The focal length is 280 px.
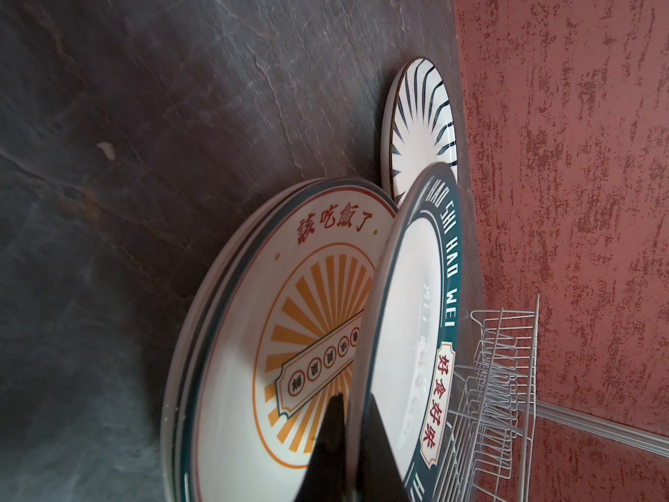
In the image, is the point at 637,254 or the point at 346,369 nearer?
the point at 346,369

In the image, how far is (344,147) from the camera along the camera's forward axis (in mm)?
208

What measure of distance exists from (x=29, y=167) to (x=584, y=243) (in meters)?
0.699

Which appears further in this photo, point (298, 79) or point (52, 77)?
point (298, 79)

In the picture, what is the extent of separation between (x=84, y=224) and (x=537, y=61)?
55.0 centimetres

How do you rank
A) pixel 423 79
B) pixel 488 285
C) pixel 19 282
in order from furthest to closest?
pixel 488 285 > pixel 423 79 > pixel 19 282

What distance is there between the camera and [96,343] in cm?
10.2

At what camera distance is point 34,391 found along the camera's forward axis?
0.300ft

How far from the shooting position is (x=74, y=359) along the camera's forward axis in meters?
0.098

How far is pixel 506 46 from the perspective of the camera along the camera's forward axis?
16.09 inches

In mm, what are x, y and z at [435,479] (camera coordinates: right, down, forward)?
(64, 135, 176)

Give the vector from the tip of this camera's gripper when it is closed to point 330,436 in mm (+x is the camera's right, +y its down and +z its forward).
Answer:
(-6, -5, -20)

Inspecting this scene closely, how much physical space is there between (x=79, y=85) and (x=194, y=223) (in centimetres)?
5.4

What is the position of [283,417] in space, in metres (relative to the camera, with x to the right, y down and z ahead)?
(-0.026, 0.081, 0.149)

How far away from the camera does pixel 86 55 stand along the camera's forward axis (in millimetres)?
97

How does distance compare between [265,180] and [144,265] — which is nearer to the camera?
[144,265]

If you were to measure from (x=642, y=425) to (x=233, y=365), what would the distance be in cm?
108.5

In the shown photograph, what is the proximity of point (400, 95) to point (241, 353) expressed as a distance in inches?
9.39

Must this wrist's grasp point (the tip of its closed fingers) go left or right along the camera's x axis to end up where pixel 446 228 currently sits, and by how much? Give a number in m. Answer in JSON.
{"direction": "right", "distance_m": 0.069}

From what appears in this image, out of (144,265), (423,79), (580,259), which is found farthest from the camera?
(580,259)

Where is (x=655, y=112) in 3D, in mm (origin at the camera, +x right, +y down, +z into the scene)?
(441, -178, 360)

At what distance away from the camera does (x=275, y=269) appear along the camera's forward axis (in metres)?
0.134

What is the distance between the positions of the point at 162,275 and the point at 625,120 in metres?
0.586

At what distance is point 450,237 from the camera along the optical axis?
190mm

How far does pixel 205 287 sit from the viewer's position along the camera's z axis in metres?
0.106

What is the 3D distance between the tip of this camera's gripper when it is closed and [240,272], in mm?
58

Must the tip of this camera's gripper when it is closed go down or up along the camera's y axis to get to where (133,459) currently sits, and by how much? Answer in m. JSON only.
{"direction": "down", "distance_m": 0.024}
